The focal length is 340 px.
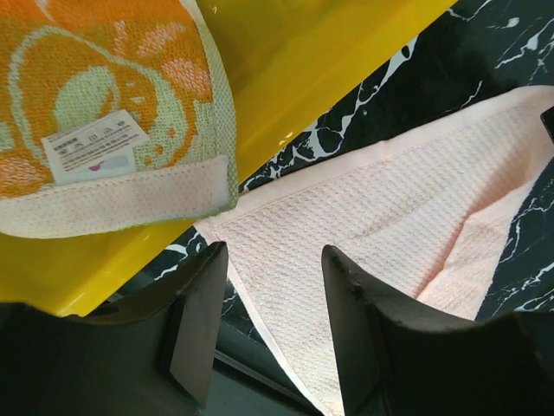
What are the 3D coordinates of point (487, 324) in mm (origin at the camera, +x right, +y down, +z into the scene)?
(25, 13, 39)

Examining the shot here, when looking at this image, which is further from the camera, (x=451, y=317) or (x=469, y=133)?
(x=469, y=133)

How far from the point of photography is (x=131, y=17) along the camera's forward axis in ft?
0.377

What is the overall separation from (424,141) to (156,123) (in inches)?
6.36

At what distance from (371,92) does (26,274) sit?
19.5 centimetres

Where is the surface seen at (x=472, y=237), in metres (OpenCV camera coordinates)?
(0.148, 0.020, 0.255)

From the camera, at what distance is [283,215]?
0.212m

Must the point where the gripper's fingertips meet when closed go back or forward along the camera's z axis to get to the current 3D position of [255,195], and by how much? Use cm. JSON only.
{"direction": "forward", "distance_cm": 5.2}

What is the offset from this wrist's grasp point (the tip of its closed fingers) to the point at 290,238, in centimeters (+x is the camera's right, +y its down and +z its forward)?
(1.0, -0.1, 7.2)

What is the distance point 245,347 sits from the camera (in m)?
0.261

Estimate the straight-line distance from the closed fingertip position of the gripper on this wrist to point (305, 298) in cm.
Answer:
11.2

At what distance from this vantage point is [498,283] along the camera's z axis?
0.295 metres

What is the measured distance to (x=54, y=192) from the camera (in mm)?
125

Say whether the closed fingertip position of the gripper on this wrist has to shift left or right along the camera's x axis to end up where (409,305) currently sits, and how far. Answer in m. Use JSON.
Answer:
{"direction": "right", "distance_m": 0.034}

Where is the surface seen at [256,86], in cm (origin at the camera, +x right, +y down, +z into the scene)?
(-1.0, -5.5, 14.8)

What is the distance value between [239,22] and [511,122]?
0.185 meters

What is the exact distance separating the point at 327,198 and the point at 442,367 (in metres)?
0.168

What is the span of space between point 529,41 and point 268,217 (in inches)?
7.27

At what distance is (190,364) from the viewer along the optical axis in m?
0.094

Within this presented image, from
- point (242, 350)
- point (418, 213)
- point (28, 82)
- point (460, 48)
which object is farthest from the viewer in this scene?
point (242, 350)

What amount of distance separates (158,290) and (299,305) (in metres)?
0.176

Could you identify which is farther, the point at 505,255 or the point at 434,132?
the point at 505,255

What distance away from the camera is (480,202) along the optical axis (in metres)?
0.243

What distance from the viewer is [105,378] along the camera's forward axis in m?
0.054

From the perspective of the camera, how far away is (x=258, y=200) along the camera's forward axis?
0.203 meters

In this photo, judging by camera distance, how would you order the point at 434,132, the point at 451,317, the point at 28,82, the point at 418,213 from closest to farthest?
the point at 451,317
the point at 28,82
the point at 434,132
the point at 418,213
